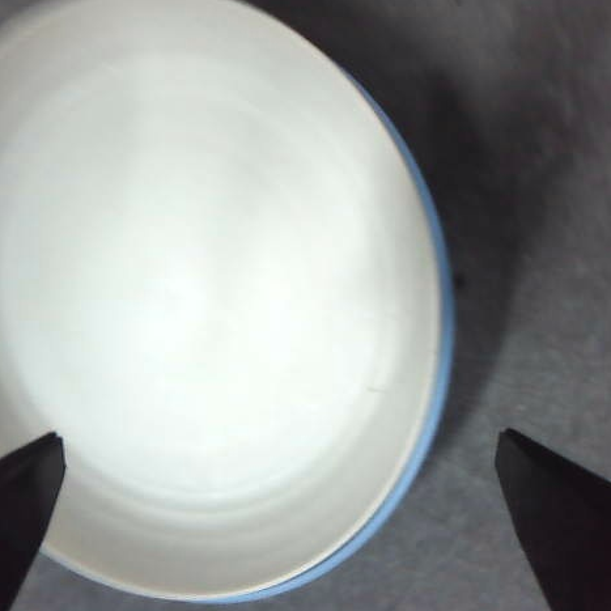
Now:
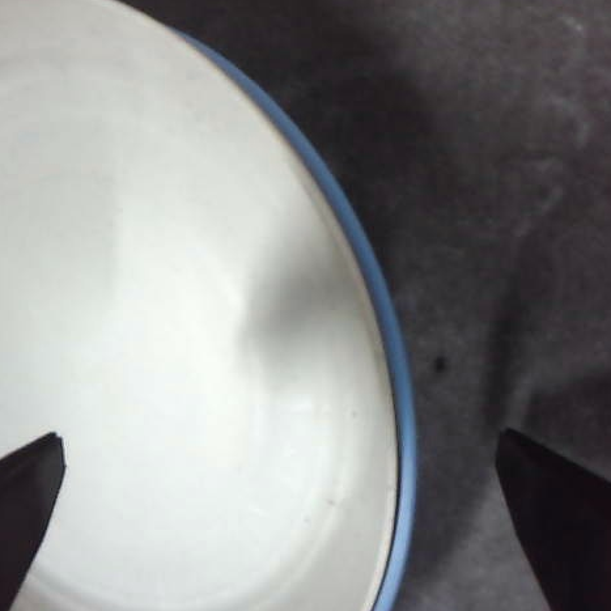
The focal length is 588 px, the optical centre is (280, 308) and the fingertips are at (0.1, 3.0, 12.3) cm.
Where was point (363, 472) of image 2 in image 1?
[402, 361]
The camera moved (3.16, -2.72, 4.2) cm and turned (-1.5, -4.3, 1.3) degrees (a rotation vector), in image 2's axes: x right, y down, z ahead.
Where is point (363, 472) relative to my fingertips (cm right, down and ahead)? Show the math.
Match in image 1: (402, 361)
Lens distortion: small
With the camera's turn undone = (402, 361) rotated by (1.5, 4.3, -1.3) degrees = (450, 343)
Parallax in y = 343 - 472 = -129 px
Pixels from centre = 343 - 308 = 35 px
Depth = (focal length * move down - pixels from centre * move ahead) / parallax = (588 * (-2.72) - 35 * 4.2) / (-129) = (-1599.36 - 147) / (-129) = -1746.36 / (-129) = 13.5 cm
Right of the camera = (x - centre x) * depth / focal length = (363 - 280) * 13.5 / 588 = 1.9 cm
Down from the camera = (y - centre y) * depth / focal length = (472 - 308) * 13.5 / 588 = 3.8 cm
From the fingertips = (right, down, depth) - fingertips = (1.9, 3.8, 13.5) - (0.1, 3.0, 12.3) = (1.8, 0.8, 1.2) cm
Is that point where the fingertips would close? maybe
